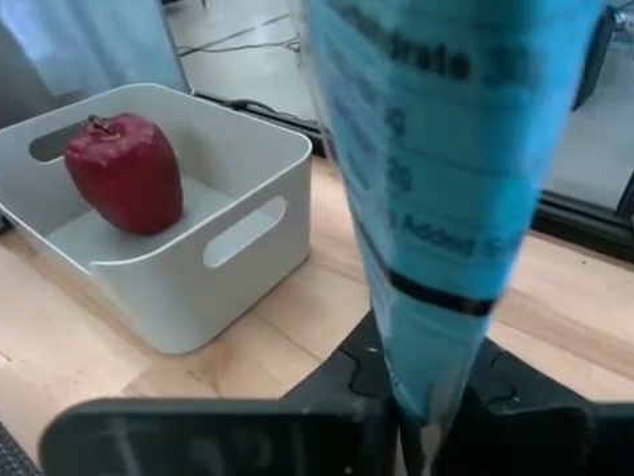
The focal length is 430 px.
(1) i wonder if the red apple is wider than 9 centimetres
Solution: no
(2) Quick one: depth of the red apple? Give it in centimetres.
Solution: 27.2
